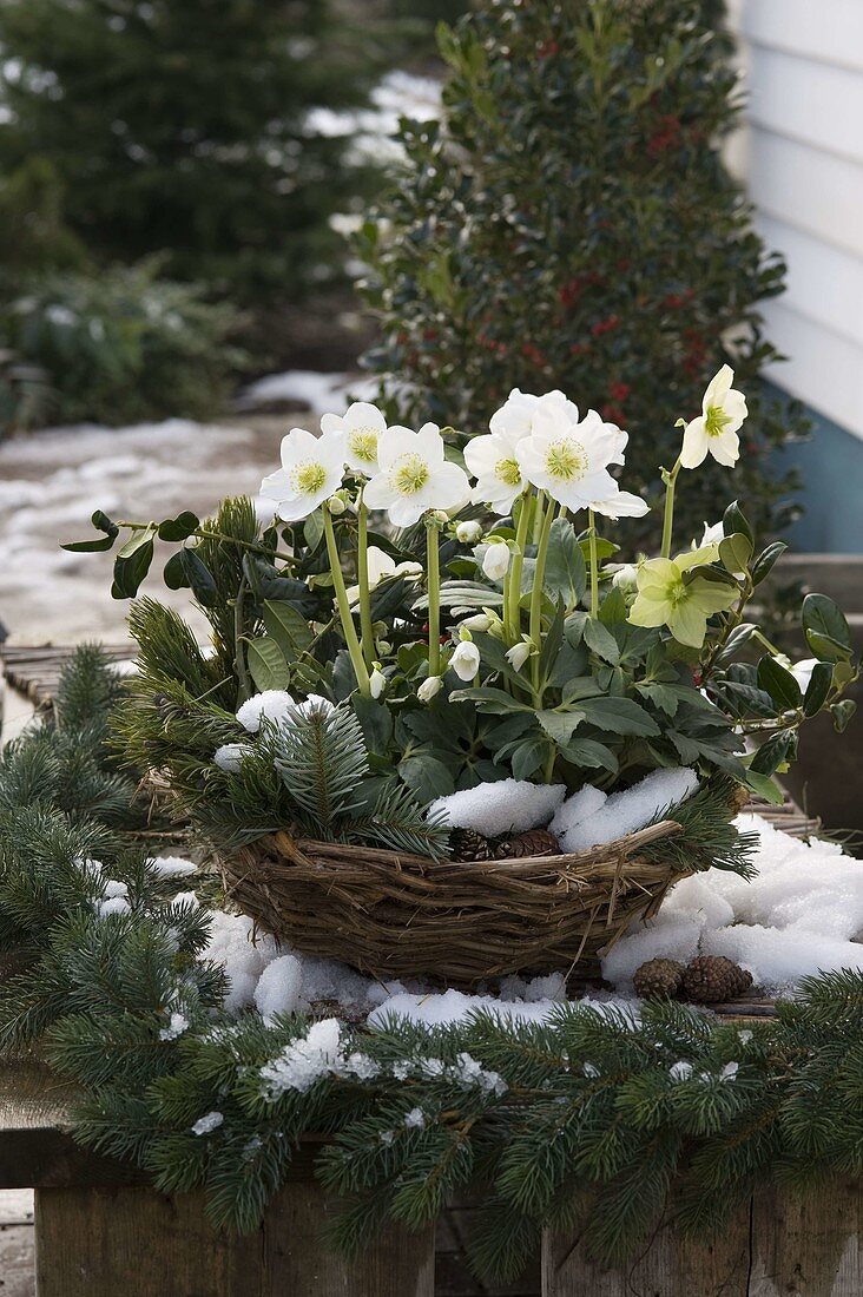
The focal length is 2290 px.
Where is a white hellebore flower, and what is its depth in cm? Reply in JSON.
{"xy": [571, 458], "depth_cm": 147.2}
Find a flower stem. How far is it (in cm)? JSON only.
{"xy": [346, 607], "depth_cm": 154.0}
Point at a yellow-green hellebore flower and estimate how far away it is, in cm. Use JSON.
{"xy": [680, 596], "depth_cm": 151.9}
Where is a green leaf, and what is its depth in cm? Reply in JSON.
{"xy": [565, 565], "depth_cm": 159.5}
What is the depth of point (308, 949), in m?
1.562
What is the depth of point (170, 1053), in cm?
148.7
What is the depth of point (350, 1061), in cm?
145.1
